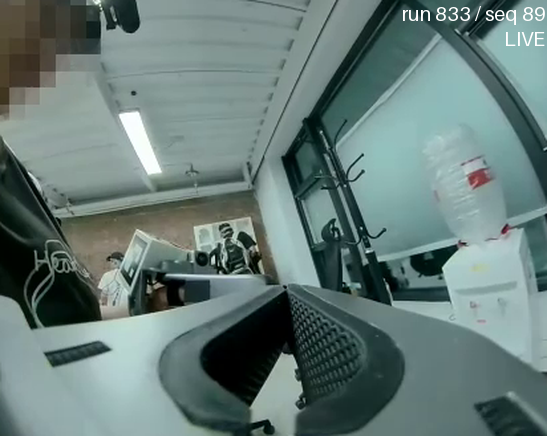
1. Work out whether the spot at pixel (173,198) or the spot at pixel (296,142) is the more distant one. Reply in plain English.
It's the spot at pixel (173,198).
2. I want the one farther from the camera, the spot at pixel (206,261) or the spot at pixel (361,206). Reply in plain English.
My answer is the spot at pixel (361,206).
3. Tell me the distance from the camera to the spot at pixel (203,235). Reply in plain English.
Looks like 340 centimetres.
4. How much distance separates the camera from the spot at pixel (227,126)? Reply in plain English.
Somewhere near 255 centimetres.
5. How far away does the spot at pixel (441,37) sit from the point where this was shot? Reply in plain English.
70 centimetres or so.
